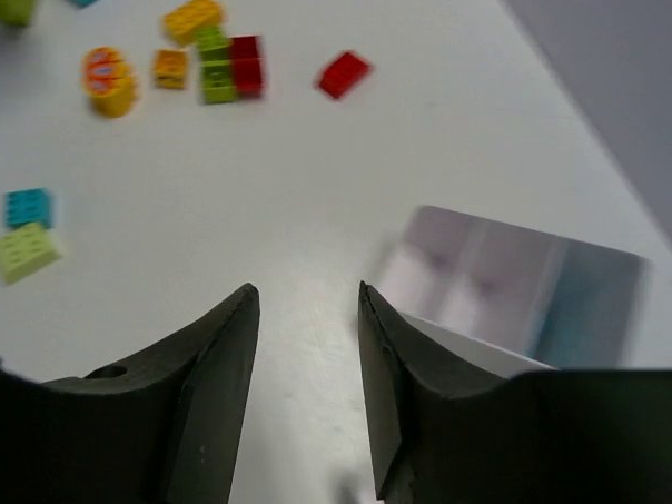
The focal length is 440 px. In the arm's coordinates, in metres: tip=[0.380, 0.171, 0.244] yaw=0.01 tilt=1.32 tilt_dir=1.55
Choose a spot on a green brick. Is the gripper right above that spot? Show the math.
Green brick: pixel (22, 252)
Spot straight below the gripper: (282, 382)
Error right in the image ≈ -0.216 m
Error up in the image ≈ 0.093 m
Image right, in the arm's axes = (cos(yaw), sin(yaw)) = (cos(0.01), sin(0.01)) = (1.000, 0.010)
Image up, in the arm's axes = (-sin(yaw), cos(yaw)) = (-0.010, 1.000)
Move = error right * image right + error up * image up = -0.216 * (1.000, 0.010) + 0.093 * (-0.010, 1.000) = (-0.217, 0.091) m
Goal = tip + move = (0.380, 0.171) + (-0.217, 0.091) = (0.163, 0.262) m
Distance to move = sqrt((-0.217)^2 + 0.091^2) = 0.235 m
Lined up (within 0.02 m)? 0.235 >= 0.02, so no
